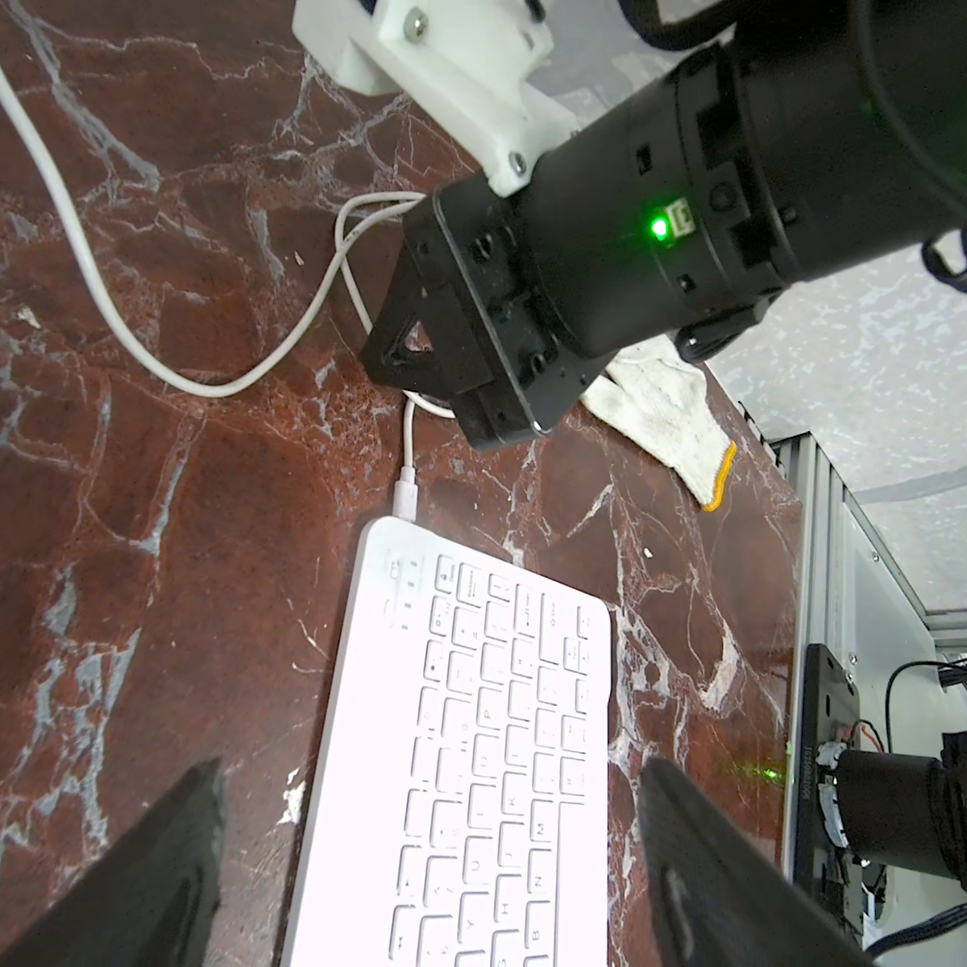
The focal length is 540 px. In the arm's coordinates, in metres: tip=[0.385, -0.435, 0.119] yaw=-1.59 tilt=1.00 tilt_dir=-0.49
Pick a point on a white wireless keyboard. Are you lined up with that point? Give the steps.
White wireless keyboard: pixel (453, 857)
Going straight down, the gripper lands at: (245, 753)
Error right in the image ≈ 0.082 m
Error up in the image ≈ -0.036 m
Image right, in the arm's axes = (cos(yaw), sin(yaw)) = (cos(-1.59), sin(-1.59)) = (-0.019, -1.000)
Image up, in the arm's axes = (-sin(yaw), cos(yaw)) = (1.000, -0.019)
Move = error right × image right + error up × image up = 0.082 × (-0.019, -1.000) + (-0.036) × (1.000, -0.019) = (-0.038, -0.081) m
Goal = tip + move = (0.385, -0.435) + (-0.038, -0.081) = (0.347, -0.516) m
Distance to move = √((-0.038)² + (-0.081)²) = 0.089 m
Lined up (within 0.02 m)? 0.089 ≥ 0.02, so no
